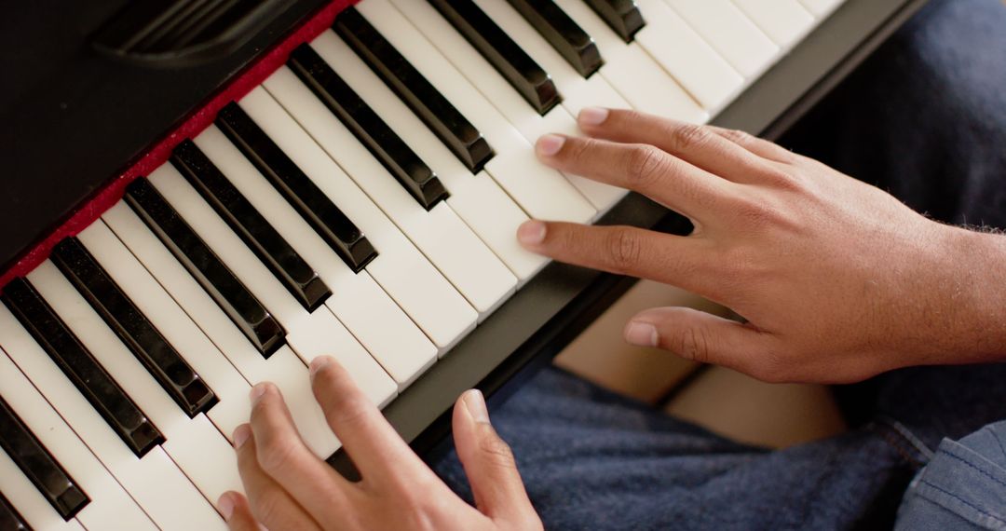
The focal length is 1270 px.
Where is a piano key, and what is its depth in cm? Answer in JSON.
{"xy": [391, 240], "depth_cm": 55.7}
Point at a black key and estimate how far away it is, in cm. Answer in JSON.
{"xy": [204, 267], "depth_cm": 54.5}
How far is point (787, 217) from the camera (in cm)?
56.5
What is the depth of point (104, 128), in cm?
52.6
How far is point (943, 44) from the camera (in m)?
0.662
